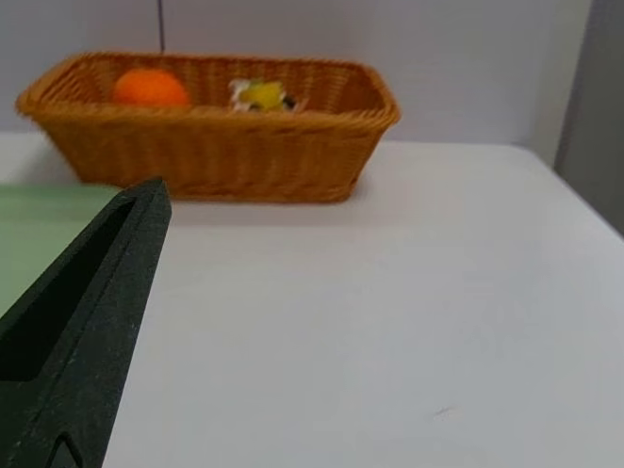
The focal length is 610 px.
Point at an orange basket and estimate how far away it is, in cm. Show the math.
Position in the image: (287, 157)
Edge pixels: (36, 122), (382, 133)
Size in the image = √((382 - 36)² + (133 - 122)²) = 346 px
Real size ≈ 25.2 cm
Distance = focal length · real size / size in the image = 610 · 25.2 / 346 = 44.4 cm
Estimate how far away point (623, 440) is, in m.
0.301
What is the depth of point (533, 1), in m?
0.618
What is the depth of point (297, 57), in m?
0.608
